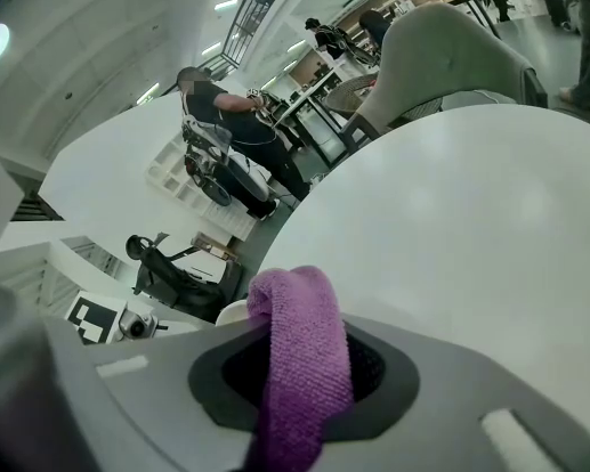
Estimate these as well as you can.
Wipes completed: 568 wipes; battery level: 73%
which one closer to camera, the point at (395, 246) or the point at (220, 245)?
Answer: point at (395, 246)
what's the real distance the cloth seen at (300, 364) to the point at (271, 217)
(in m) Number only.
Answer: 2.54
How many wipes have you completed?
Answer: 568 wipes.
Find the distance between the point at (395, 246) and the point at (317, 204). (in m) Number only.
Answer: 0.14
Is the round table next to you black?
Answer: No, the round table is white.
Would you say the cloth seen at (300, 364) lies more than 0.05 metres from where the camera is? Write 1 for yes and 0 for no.
Answer: 1
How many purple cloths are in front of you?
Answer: One.
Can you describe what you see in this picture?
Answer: A purple cloth hangs in a gripper beside a round white table, with chairs and people in a bright, tilted indoor workspace behind it.
